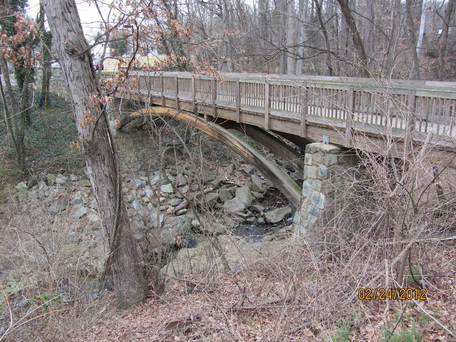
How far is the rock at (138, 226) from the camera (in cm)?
870.3
